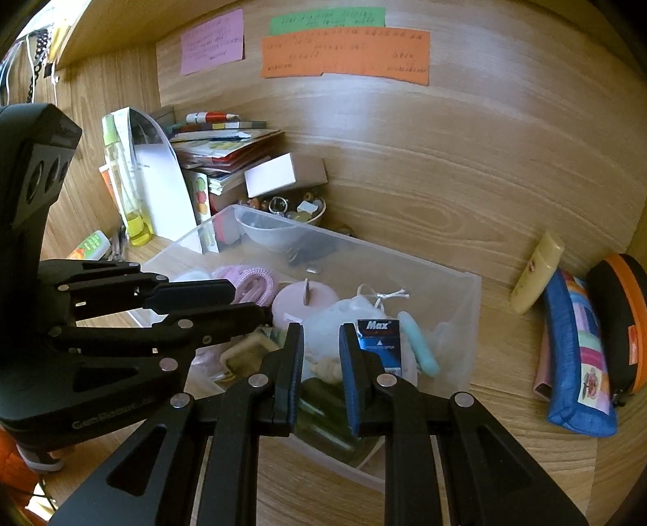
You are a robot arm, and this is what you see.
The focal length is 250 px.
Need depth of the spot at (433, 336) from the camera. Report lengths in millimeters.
211 millimeters
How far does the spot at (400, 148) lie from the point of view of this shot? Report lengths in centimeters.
25.1 centimeters
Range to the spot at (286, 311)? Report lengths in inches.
7.7 inches
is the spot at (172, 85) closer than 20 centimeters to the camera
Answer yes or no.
No
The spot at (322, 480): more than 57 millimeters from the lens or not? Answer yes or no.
Yes
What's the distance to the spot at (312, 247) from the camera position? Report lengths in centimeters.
24.1 centimeters
